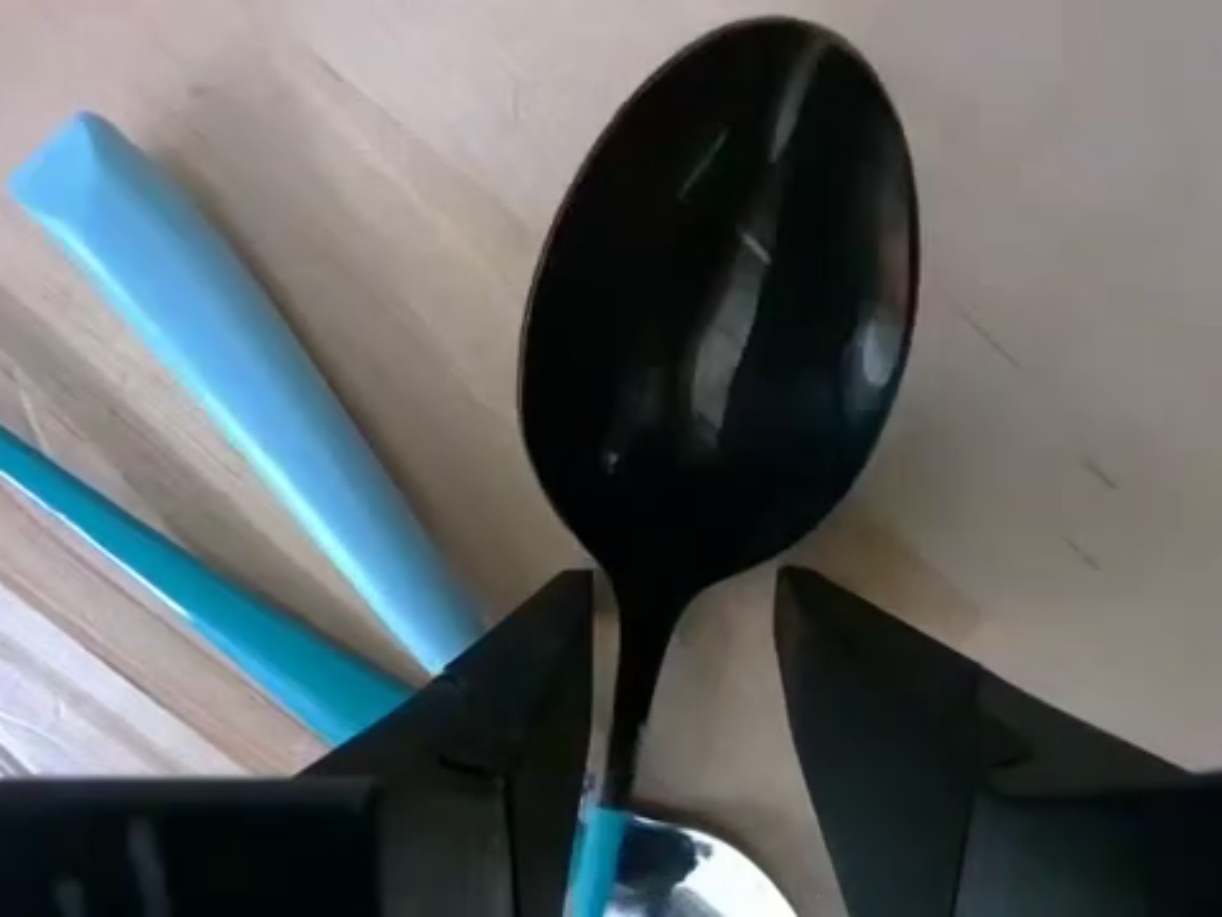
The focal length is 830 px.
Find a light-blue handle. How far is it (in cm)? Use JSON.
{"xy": [100, 194], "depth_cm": 9.7}
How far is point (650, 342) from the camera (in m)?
0.094
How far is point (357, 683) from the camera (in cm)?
11.4
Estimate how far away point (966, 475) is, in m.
0.104
